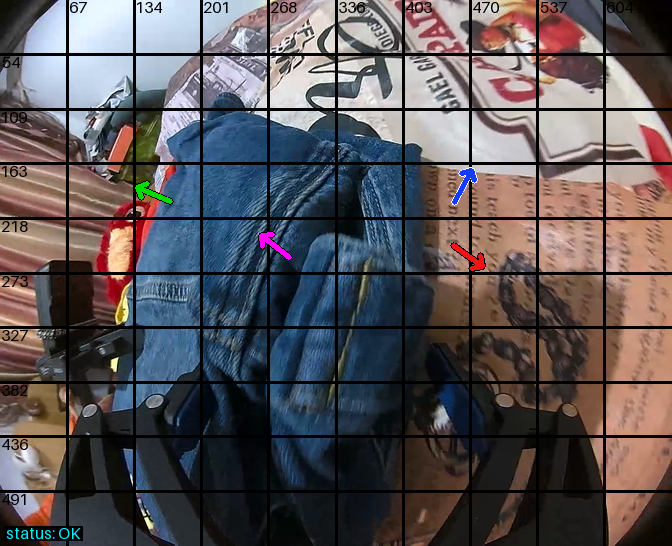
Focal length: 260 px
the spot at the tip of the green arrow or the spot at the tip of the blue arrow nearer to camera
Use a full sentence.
Between the spot at the tip of the green arrow and the spot at the tip of the blue arrow, the one closer to the camera is the spot at the tip of the blue arrow.
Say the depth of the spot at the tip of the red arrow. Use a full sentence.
The distance between the camera and the spot at the tip of the red arrow comes out to 10.1 centimetres.
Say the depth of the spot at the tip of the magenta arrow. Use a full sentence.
The range from the camera to the spot at the tip of the magenta arrow is 8.5 centimetres.
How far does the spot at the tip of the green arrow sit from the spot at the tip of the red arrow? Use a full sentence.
The real-world distance between the spot at the tip of the red arrow and the spot at the tip of the green arrow is approximately 189.3 centimetres.
